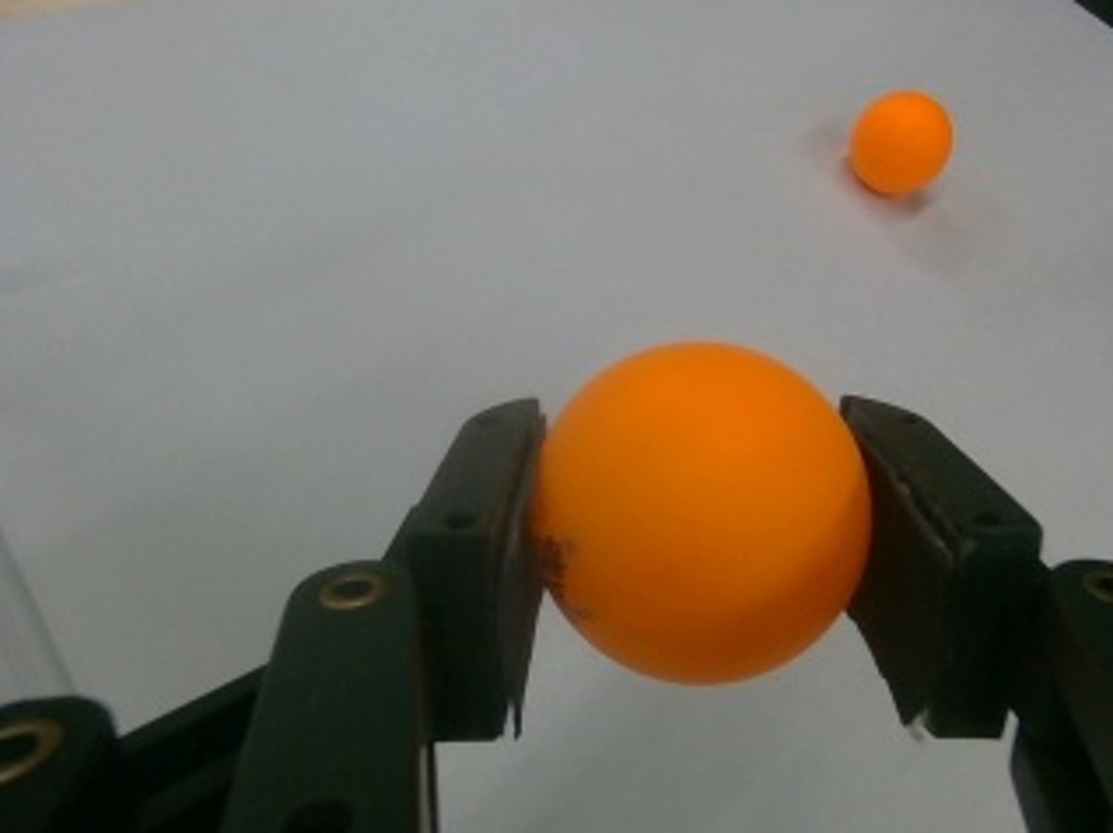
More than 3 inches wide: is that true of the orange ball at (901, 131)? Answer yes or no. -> no
